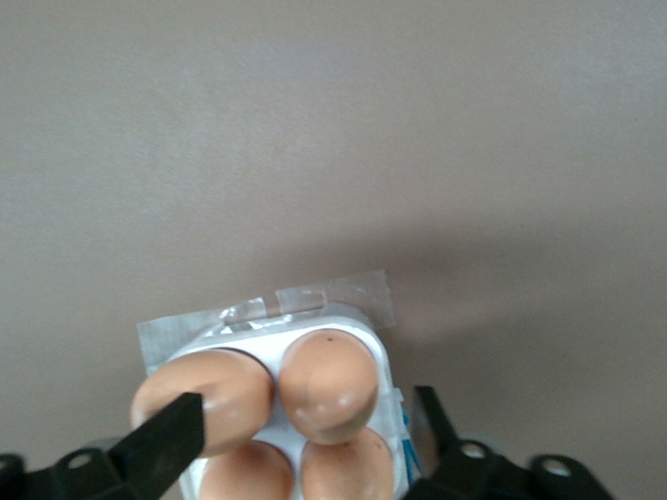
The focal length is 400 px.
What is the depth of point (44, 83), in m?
0.197
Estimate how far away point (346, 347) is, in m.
0.167
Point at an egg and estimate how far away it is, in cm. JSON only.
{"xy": [235, 384], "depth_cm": 15.7}
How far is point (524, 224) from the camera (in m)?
0.205
